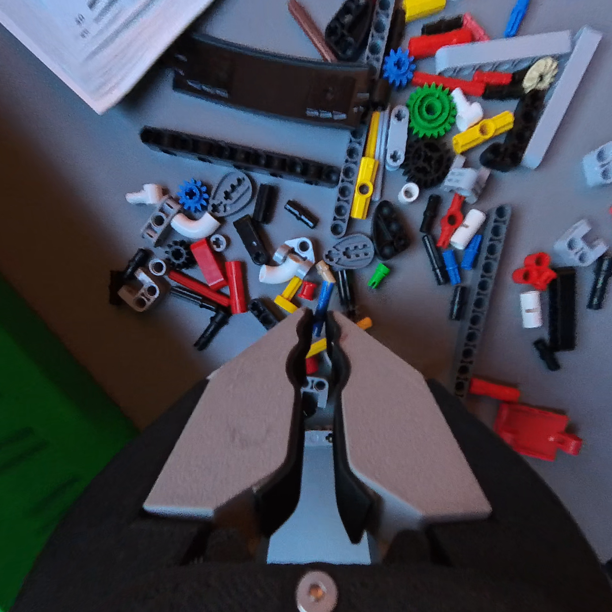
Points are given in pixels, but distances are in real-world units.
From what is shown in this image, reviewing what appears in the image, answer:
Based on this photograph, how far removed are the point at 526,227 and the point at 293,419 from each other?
148mm

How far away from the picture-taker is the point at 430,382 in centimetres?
9.1

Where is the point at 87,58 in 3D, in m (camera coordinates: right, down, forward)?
(-0.090, -0.100, 0.165)

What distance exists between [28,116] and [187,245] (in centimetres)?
9.0

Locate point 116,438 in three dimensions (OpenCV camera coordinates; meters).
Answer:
(-0.085, 0.061, 0.159)

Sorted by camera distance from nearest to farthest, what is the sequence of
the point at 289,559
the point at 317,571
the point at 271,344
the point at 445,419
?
the point at 317,571 < the point at 445,419 < the point at 271,344 < the point at 289,559

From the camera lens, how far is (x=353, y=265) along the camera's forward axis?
0.168 meters

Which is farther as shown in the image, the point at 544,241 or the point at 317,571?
the point at 544,241

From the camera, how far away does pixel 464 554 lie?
5.3 cm

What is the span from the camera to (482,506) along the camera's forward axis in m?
0.060

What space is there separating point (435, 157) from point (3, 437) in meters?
0.190

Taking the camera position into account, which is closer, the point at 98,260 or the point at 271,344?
the point at 271,344

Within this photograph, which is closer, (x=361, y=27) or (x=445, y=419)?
(x=445, y=419)

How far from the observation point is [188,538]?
0.057m

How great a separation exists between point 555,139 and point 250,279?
150 millimetres

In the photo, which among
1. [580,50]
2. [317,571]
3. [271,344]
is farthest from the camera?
[580,50]

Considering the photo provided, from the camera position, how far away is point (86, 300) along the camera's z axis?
0.181m

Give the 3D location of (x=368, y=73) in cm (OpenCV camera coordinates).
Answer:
(2.6, -9.1, 15.4)

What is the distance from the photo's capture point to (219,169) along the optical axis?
0.173 m

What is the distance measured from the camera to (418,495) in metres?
0.062

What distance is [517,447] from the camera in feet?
0.546

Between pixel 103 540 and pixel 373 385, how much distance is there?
0.064 m

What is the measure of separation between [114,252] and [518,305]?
0.195 meters
